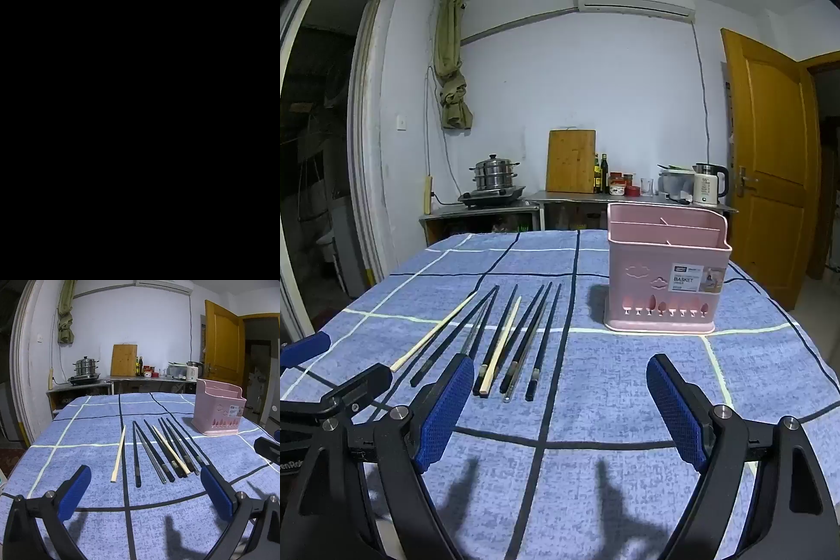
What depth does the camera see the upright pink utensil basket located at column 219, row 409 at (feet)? about 1.0 feet
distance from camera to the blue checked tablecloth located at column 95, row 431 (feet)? about 1.1 feet
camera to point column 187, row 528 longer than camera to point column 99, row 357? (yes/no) no
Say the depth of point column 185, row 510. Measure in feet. about 0.5 feet
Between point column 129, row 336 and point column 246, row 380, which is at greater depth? point column 246, row 380
